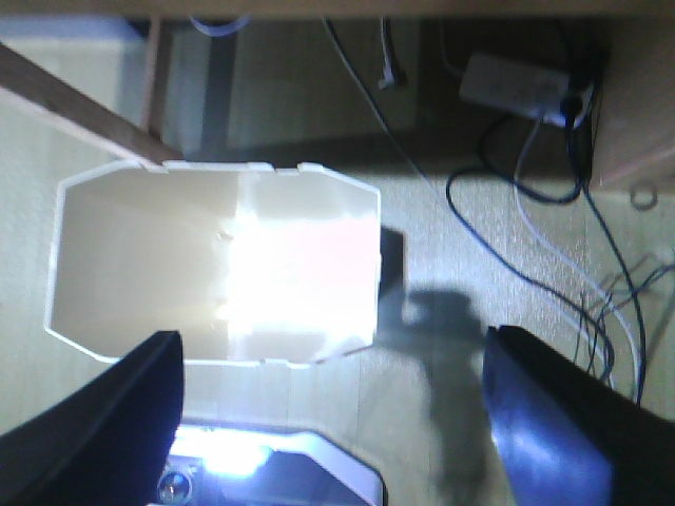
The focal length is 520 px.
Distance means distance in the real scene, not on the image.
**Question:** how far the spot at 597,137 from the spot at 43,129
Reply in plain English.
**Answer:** ~40.5 inches

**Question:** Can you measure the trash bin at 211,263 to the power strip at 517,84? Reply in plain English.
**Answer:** roughly 24.7 inches

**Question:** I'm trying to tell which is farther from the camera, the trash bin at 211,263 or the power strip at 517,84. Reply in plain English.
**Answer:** Looks like the power strip.

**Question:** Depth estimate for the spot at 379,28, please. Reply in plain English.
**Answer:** 39.7 inches from the camera.

